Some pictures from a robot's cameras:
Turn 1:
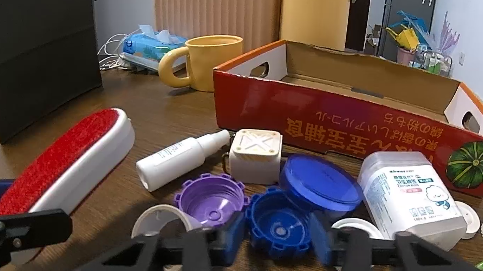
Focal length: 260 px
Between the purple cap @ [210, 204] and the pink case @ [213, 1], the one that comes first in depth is the purple cap.
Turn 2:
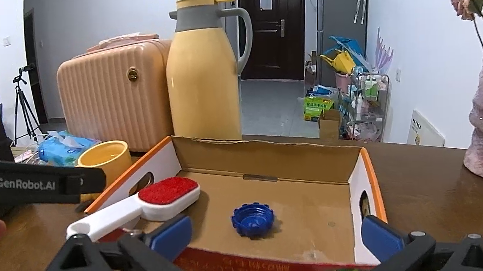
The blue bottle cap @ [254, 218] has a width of 0.054 m.
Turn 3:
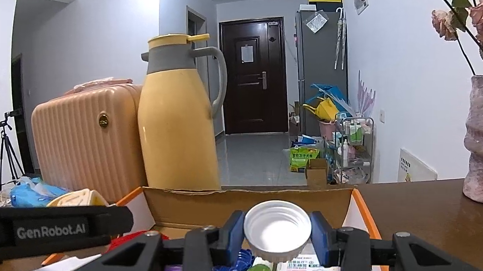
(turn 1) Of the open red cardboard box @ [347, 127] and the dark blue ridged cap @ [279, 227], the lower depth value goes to the dark blue ridged cap.
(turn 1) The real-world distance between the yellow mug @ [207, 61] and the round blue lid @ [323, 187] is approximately 0.292 m.
